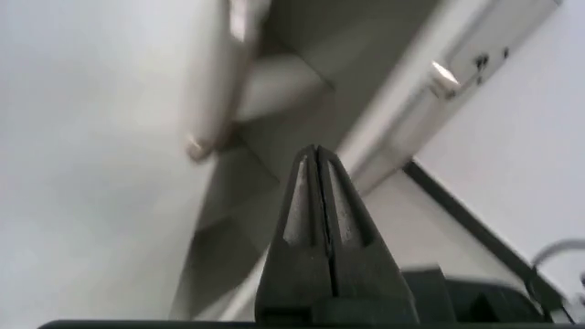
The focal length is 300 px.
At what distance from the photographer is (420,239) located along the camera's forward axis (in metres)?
1.059

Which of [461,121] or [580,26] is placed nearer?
[580,26]

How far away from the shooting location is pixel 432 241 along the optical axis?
1.070 meters

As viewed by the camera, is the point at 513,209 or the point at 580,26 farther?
the point at 513,209

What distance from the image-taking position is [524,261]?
102.4 centimetres

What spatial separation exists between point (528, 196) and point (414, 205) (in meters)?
0.358

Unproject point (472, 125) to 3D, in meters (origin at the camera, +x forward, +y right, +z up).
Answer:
(0.990, 0.607, 0.143)

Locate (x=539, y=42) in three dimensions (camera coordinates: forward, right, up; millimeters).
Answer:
(799, 678, 344)

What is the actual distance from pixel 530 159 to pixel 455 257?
406 millimetres

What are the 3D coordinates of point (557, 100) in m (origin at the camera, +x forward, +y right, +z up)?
(0.829, 0.753, 0.191)

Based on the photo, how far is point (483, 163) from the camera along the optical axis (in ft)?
3.316

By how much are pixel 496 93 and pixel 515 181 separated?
0.978 feet

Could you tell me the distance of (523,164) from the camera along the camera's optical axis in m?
0.935

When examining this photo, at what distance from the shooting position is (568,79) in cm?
79.1

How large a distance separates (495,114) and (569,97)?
0.174 metres

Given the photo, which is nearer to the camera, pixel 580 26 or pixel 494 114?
pixel 580 26

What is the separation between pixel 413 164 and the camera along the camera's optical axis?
1.171 metres

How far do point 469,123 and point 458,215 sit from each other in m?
0.353

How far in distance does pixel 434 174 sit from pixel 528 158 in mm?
296

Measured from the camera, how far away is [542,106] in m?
0.854

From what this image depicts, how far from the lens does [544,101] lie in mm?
847
